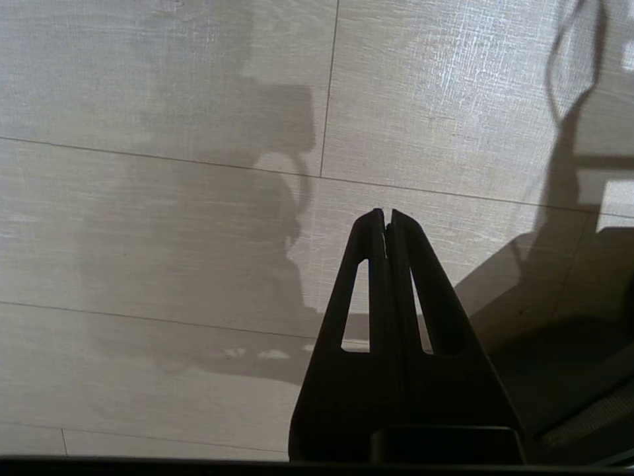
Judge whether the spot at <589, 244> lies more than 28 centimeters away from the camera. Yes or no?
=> yes
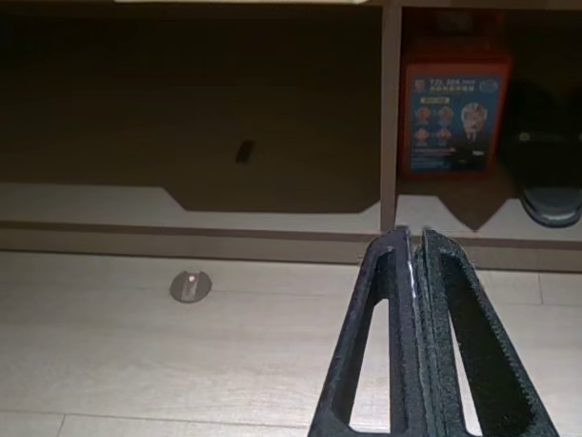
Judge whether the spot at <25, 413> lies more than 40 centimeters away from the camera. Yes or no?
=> yes
